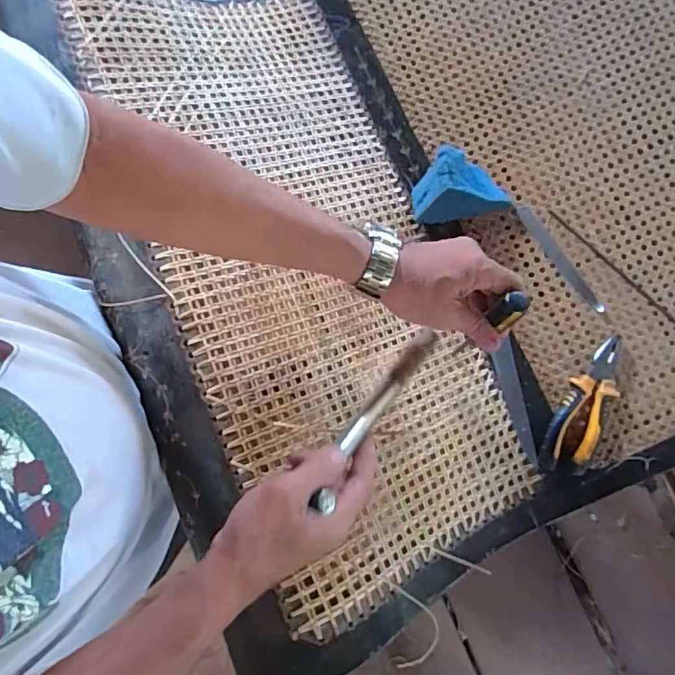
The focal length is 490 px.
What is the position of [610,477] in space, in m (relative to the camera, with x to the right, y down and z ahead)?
(0.300, 0.154, 0.534)

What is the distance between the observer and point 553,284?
1.832 feet

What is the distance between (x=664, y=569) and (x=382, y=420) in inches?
45.70

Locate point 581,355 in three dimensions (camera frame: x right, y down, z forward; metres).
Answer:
(0.275, 0.021, 0.548)

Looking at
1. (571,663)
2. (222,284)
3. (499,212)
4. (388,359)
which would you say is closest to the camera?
(222,284)

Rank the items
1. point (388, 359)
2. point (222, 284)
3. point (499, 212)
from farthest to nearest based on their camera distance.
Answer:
point (499, 212) → point (388, 359) → point (222, 284)

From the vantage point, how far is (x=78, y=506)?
0.292 m

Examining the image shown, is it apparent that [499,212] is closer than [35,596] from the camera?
No

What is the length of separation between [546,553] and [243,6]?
1.344 metres

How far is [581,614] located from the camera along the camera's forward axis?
1.216m

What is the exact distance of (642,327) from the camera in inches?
21.42

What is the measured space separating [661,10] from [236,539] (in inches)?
29.74

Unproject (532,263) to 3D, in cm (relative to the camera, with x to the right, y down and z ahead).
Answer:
(22.7, -8.5, 56.4)

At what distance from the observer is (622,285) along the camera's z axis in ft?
1.816

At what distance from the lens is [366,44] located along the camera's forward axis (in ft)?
2.025

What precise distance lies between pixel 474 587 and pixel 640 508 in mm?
464

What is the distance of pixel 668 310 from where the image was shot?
0.544m

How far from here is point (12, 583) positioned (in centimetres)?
25.2

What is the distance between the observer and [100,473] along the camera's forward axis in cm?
31.0

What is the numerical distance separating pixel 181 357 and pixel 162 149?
195 millimetres

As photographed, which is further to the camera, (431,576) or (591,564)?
(591,564)

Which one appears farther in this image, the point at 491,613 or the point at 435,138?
the point at 491,613

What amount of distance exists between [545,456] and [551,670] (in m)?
1.011
